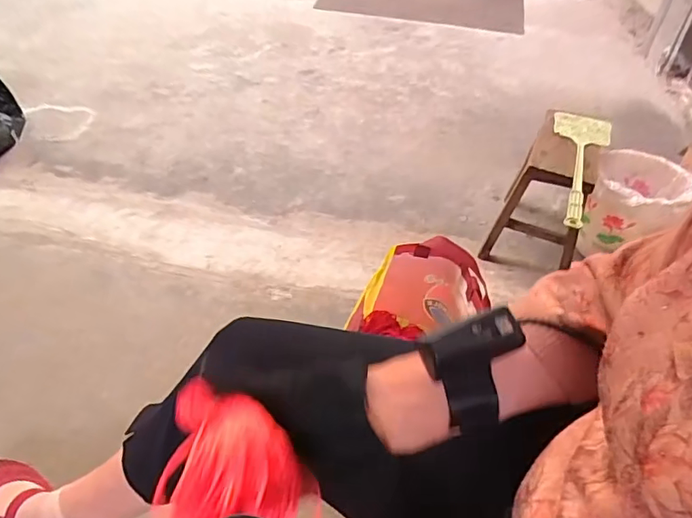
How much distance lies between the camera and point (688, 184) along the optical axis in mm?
1168

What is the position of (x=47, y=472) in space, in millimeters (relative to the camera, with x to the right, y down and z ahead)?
(-476, 340, 828)

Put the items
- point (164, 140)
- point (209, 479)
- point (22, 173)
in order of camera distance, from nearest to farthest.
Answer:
1. point (209, 479)
2. point (22, 173)
3. point (164, 140)

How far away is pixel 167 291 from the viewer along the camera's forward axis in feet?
3.799

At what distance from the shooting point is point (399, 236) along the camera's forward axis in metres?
1.361

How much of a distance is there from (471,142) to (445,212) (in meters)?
0.384

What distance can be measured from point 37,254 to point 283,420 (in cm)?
106.9

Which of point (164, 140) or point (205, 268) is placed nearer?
point (205, 268)

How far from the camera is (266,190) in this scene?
1484 mm

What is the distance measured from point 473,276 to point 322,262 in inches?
21.45

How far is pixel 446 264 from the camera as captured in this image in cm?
85.8

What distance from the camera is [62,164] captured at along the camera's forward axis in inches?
60.30

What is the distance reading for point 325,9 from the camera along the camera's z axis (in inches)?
99.39

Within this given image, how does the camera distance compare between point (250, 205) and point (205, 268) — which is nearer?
point (205, 268)

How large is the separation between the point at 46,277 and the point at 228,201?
1.629 feet

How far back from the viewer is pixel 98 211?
1.387m

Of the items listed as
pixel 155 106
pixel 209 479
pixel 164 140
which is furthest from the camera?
pixel 155 106

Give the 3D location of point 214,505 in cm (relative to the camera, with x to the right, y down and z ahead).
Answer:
(-7.3, 13.6, 28.7)

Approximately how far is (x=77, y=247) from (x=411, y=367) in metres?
1.086

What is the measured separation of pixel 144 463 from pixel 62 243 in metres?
0.807

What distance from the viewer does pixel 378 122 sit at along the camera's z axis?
1770mm

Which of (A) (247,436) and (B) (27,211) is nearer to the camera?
(A) (247,436)

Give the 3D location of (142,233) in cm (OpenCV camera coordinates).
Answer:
(-50.7, -6.4, 129.9)
